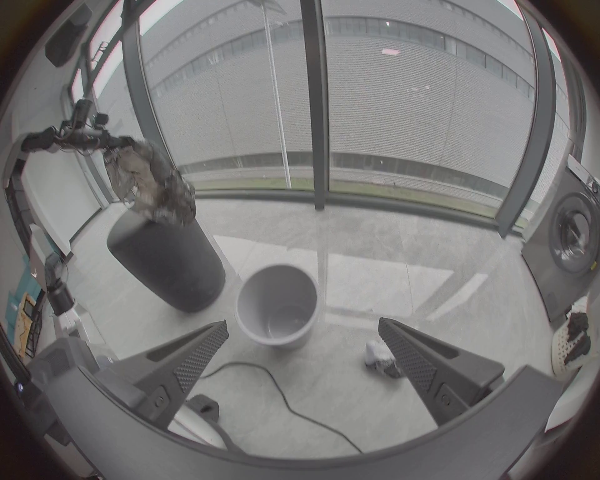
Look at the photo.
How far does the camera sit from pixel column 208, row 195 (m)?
About 1.291 m.
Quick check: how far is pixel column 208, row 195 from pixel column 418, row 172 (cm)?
About 160.0 cm.
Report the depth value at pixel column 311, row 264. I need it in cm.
About 73.1 cm.
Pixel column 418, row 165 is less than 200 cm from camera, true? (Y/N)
Y.
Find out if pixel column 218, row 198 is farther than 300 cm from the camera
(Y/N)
N.
